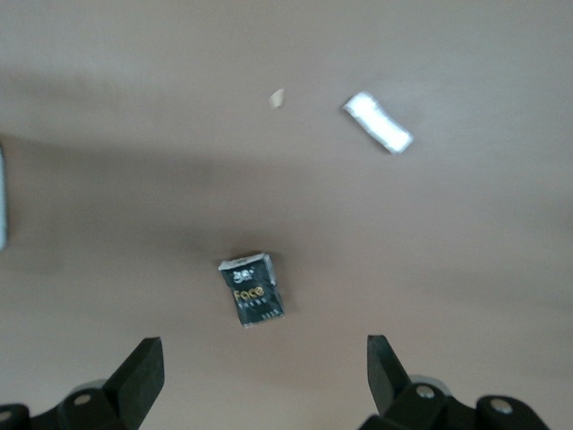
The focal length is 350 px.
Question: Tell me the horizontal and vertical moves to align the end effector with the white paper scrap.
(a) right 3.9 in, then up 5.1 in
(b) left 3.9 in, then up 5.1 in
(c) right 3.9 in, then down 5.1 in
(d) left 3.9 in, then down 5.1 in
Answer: a

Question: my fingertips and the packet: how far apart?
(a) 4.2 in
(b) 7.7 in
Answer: b

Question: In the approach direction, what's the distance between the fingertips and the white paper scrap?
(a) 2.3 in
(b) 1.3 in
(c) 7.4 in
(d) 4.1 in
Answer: c

